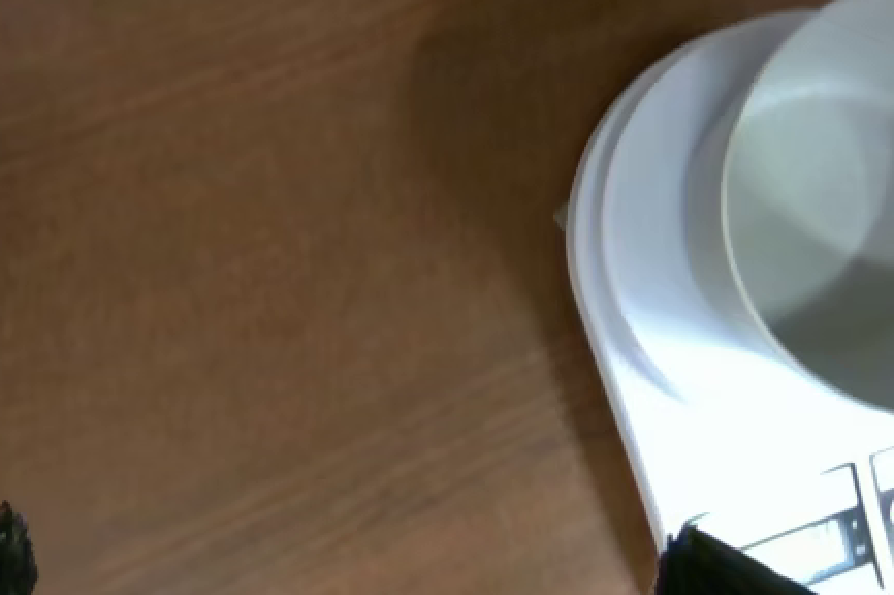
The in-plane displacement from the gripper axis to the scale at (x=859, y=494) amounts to 7.3 inches right and 3.6 inches down.
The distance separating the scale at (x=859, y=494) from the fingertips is 9.4 inches.
